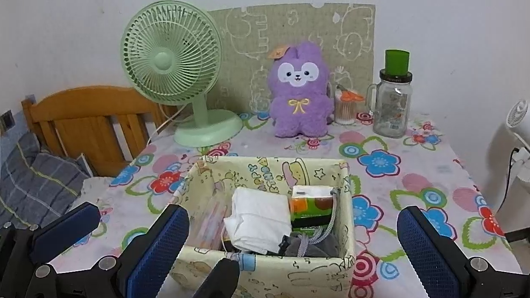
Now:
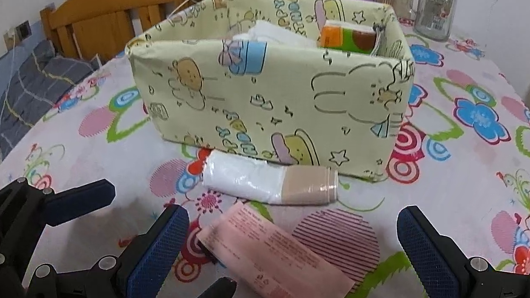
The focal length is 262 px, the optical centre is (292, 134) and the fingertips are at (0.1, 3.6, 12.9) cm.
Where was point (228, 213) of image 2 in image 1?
out of view
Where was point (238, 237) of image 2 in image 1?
out of view
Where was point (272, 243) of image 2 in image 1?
out of view
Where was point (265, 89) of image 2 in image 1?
[257, 277]
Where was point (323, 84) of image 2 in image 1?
[295, 276]
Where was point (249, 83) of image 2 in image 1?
[247, 274]
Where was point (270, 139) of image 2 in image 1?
[265, 295]
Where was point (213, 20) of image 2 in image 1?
[200, 184]
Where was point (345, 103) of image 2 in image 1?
[311, 282]
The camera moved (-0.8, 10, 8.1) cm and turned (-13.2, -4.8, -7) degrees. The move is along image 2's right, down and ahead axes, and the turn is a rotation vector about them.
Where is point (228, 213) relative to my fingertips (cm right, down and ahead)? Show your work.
Match in image 1: out of view, so can't triangulate
Depth by eye: about 16.3 cm
Right of the camera: about -4.2 cm
Down from the camera: about 5.2 cm
Offset = (right, down, depth) - fingertips = (-4.2, 5.2, 16.3) - (0.1, 3.6, 12.9) = (-4.3, 1.6, 3.4) cm
Between the fingers? no
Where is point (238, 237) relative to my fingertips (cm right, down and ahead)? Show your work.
Match in image 1: out of view, so can't triangulate
Depth by eye: about 14.6 cm
Right of the camera: about -3.2 cm
Down from the camera: about 6.2 cm
Offset = (right, down, depth) - fingertips = (-3.2, 6.2, 14.6) - (0.1, 3.6, 12.9) = (-3.3, 2.6, 1.7) cm
Between the fingers? no
